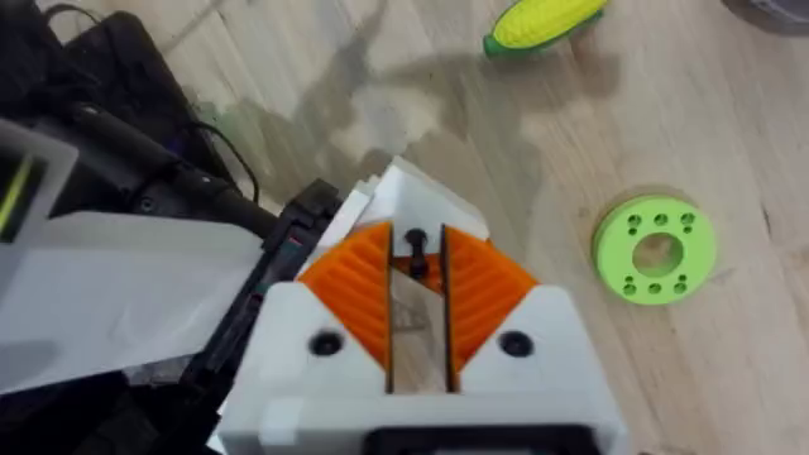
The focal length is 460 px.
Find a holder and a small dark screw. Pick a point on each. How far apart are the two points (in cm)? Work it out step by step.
Holder: at (612, 258), depth ≈ 36.3 cm
Small dark screw: at (416, 244), depth ≈ 19.7 cm
Gap in the image plane ≈ 15.7 cm
Depth gap = 36.3 - 19.7 = 16.6 cm
Total distance = √(gap in the image plane² + depth gap²) = √(15.7² + 16.6²) = 22.8 cm
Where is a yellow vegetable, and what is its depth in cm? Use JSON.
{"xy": [544, 24], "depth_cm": 30.7}
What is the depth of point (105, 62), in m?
0.357
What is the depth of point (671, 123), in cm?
34.7
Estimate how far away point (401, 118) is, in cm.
36.3
